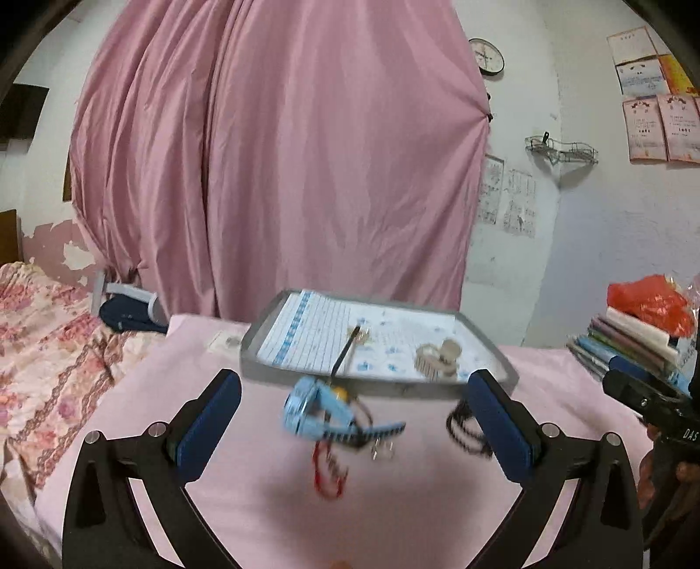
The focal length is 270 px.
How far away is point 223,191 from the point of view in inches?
27.97

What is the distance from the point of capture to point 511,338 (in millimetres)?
1116

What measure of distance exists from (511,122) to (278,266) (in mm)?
1118

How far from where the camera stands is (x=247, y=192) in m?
0.779

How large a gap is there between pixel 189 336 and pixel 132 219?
839mm

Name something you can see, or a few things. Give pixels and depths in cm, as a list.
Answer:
- pink cloth (245,490): 14.8 cm

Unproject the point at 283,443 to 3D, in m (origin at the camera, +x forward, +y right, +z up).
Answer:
(0.203, -0.059, -0.128)

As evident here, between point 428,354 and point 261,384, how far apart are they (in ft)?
0.695

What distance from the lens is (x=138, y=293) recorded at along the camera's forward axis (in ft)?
2.396

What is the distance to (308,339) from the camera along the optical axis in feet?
1.257

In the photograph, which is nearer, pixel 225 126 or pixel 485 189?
pixel 225 126

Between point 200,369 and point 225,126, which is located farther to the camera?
point 225,126

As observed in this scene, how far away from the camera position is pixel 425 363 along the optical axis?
0.325 meters

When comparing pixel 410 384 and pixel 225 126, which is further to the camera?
pixel 225 126

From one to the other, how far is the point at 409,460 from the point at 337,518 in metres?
0.088

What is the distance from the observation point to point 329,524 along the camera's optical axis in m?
0.135

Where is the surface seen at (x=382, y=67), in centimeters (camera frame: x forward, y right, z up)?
(64.4, 10.1, 75.2)

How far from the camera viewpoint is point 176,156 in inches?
23.68
